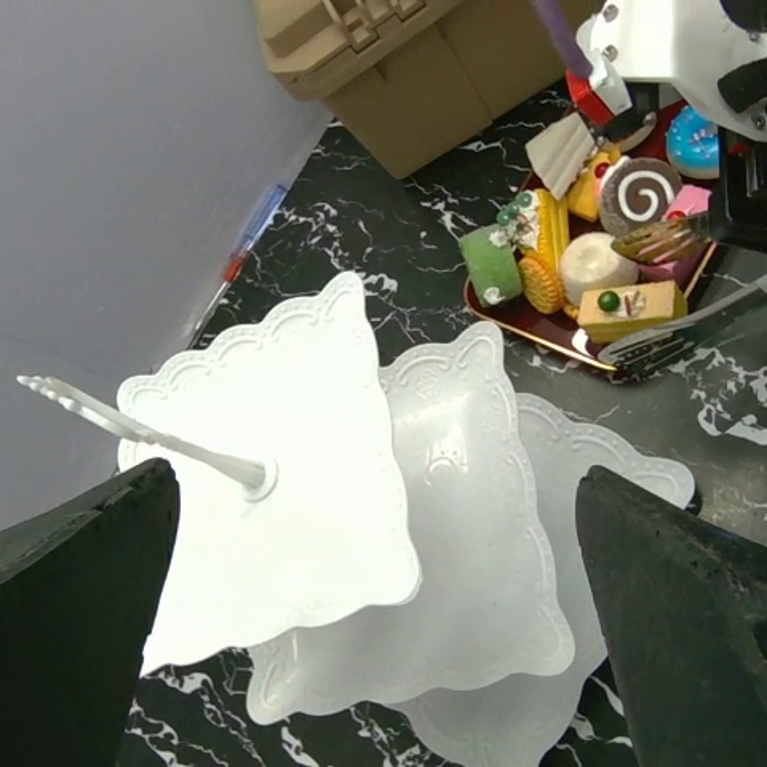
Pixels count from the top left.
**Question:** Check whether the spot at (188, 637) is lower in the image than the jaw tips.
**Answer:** Yes.

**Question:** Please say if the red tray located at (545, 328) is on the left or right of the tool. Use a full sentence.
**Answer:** In the photo, the red tray located at (545, 328) is found to the right of the gripper.

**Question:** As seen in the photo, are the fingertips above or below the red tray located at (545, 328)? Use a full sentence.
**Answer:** In the photo, the fingertips are below the red tray located at (545, 328).

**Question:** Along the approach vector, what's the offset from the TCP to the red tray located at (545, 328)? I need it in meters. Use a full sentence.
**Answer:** Along the gripper's pointing direction, the red tray located at (545, 328) lies ahead of the fingertips by 0.30 m.

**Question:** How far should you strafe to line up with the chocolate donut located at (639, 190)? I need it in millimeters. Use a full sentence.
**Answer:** The sideways correction needed to align the end effector with the chocolate donut located at (639, 190) is 186 mm right.

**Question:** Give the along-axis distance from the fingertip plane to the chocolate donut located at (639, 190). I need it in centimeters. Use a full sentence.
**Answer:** The chocolate donut located at (639, 190) lies ahead of the gripper tips, along the gripper axis, by 35 cm.

